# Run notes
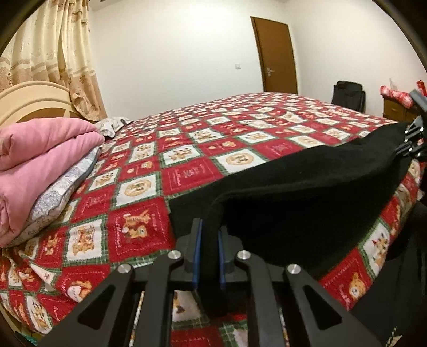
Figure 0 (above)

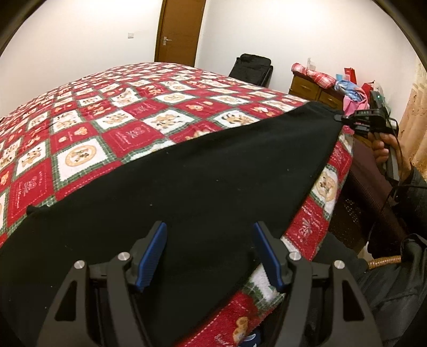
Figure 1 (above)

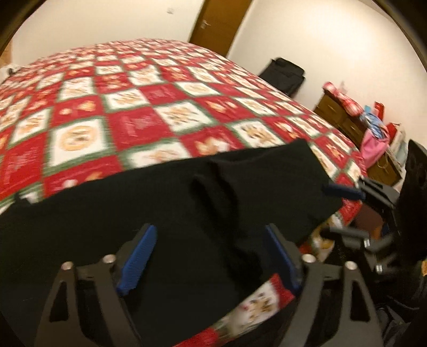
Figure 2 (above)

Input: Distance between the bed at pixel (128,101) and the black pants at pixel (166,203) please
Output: 8.8 in.
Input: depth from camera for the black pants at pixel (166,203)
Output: 5.4 in.
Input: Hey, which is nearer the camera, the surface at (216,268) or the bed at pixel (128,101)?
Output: The surface at (216,268).
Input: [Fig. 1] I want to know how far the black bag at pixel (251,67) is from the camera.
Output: 74.0 in.
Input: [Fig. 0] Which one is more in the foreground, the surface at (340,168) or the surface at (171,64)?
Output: The surface at (340,168).
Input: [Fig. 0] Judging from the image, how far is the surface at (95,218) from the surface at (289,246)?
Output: 10.8 in.
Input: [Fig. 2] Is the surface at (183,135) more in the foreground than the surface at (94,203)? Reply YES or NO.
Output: NO.
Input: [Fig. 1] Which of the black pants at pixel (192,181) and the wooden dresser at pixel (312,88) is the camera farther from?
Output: The wooden dresser.
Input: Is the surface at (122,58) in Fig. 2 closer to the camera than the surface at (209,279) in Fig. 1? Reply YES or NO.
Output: NO.
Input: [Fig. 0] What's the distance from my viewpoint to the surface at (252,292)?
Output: 2.0 in.
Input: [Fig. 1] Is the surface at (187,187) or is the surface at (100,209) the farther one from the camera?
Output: The surface at (187,187).
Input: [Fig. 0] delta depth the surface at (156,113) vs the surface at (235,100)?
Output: 33.6 in.
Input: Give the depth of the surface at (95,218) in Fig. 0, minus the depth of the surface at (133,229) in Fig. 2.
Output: 4.0 in.
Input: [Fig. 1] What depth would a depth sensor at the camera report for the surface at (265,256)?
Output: 3.3 in.
